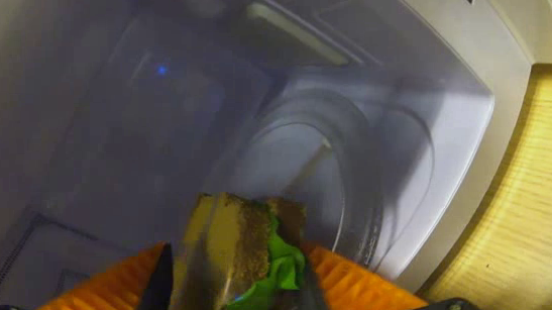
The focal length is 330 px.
Prompt: The surface at [233, 111] vs the surface at [367, 285]: is the first one farther from the camera?
Response: yes

Prompt: How far back from the lens is the surface at [125, 188]? Measure in m.
Response: 0.333 m or so.

Prompt: Distance of the surface at [233, 111] relative to the surface at [367, 285]? Measure in m.
Response: ~0.278 m

Prompt: Judging from the image, how far is the surface at [488, 130] from the surface at [220, 94]? Measure in m.
Response: Approximately 0.268 m.

Prompt: What is the direct line distance between the surface at [125, 188] and the surface at [431, 59]? Measure in m.
Response: Close to 0.321 m.

Prompt: At what distance from the camera does the surface at [237, 116] appear? Measure in m.
Response: It's roughly 0.352 m from the lens.

Prompt: i need the depth for the surface at [488, 130]
Measure in m.
Response: Roughly 0.129 m.

Prompt: Find the depth of the surface at [220, 94]. Measure in m.
Response: The surface at [220, 94] sits about 0.337 m away.

